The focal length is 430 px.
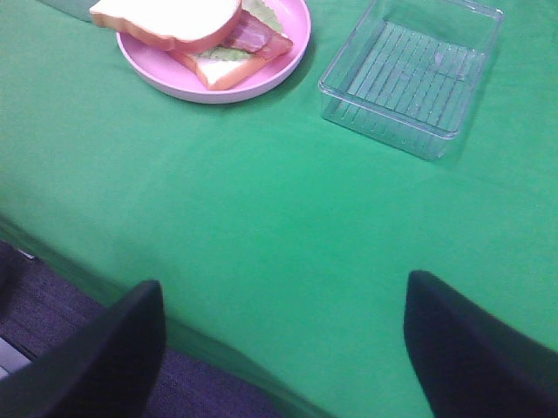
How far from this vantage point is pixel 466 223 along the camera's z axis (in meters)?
0.391

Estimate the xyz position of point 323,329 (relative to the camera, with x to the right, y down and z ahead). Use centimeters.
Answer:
(3.4, 10.5, 33.9)

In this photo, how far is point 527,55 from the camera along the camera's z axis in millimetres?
506

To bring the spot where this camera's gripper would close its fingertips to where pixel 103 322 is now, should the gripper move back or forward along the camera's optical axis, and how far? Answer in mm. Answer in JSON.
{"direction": "back", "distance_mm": 28}

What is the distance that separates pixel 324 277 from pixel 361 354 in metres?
0.065

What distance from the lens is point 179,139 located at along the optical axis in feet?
1.405

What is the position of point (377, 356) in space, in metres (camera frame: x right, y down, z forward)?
(0.074, 0.122, 0.329)

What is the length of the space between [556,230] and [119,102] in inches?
17.05

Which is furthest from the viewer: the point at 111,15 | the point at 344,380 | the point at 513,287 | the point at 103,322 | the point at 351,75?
the point at 351,75

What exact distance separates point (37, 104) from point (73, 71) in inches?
2.09

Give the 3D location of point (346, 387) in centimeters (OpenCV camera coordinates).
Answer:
(4.9, 14.0, 31.8)

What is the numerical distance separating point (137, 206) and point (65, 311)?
900 mm

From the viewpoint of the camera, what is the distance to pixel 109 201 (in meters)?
0.392

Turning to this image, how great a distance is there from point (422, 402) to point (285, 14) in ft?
1.376

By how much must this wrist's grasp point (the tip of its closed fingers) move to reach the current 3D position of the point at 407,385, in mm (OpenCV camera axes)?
(93, 108, 199)

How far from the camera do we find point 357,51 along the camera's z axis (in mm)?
492

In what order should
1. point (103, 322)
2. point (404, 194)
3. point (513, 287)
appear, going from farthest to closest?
point (404, 194)
point (513, 287)
point (103, 322)

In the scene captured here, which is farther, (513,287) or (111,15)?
(111,15)

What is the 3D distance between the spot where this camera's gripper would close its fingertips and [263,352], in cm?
22.7

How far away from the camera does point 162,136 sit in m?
0.430

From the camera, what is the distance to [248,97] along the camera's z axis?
1.449ft

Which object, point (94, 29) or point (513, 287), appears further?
point (94, 29)

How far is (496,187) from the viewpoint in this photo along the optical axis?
0.411 m

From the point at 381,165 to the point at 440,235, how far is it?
3.35 inches

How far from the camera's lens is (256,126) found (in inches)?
17.32

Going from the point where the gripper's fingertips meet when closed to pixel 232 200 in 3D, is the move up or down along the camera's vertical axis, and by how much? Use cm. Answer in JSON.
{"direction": "up", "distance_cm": 2.5}

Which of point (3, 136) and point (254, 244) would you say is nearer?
point (254, 244)
